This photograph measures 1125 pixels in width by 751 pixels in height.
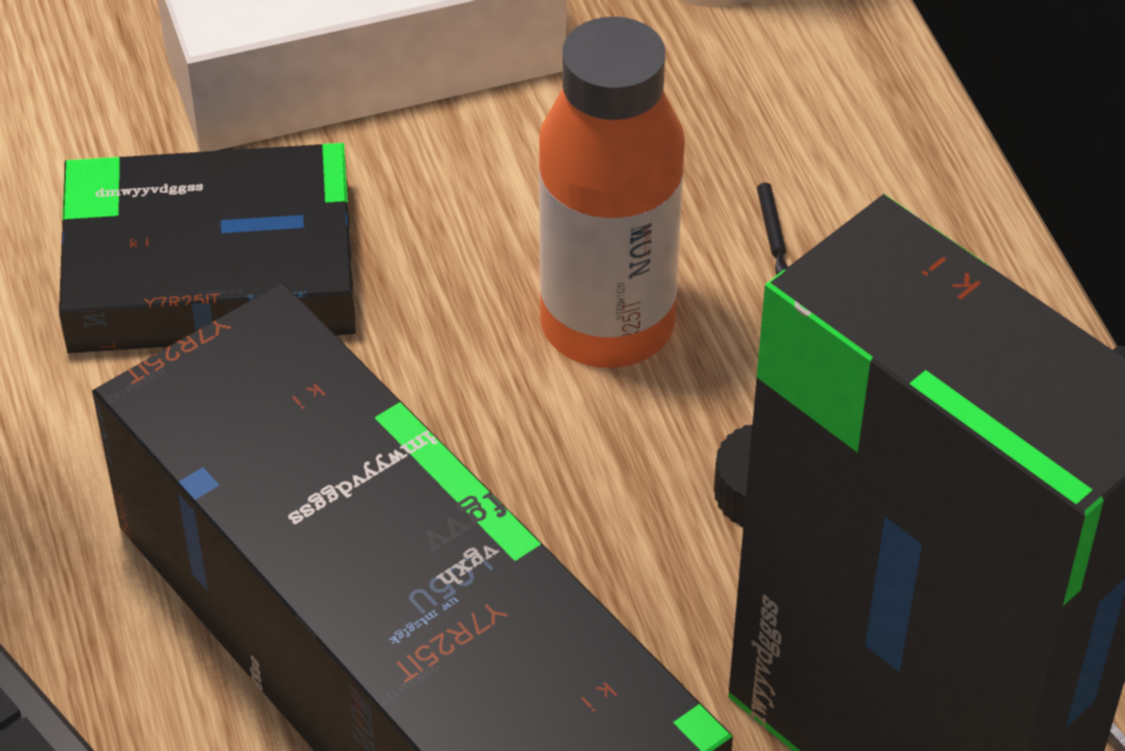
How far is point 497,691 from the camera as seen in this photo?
704 millimetres

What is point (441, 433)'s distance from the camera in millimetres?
845

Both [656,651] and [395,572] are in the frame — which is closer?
[395,572]

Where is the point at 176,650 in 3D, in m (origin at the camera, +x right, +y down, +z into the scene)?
(-0.113, 0.080, 0.793)

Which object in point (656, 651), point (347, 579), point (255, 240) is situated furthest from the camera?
point (255, 240)

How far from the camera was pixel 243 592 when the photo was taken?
74.8 cm

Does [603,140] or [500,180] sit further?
[500,180]

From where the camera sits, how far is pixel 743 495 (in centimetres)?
81.0

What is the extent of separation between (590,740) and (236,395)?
15.2 centimetres

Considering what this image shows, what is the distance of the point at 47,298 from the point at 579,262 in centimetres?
18.1

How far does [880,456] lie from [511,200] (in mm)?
287

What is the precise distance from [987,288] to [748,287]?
0.24 metres

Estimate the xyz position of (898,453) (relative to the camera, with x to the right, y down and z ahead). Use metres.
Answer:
(0.080, 0.018, 0.643)

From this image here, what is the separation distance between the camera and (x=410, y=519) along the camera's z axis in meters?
0.74

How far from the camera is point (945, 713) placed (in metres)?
0.69

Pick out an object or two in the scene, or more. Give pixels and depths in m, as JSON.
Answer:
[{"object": "box", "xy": [200, 241], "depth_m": 0.869}]

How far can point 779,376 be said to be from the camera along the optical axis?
0.66 metres

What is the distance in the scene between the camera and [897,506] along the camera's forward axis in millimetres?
657
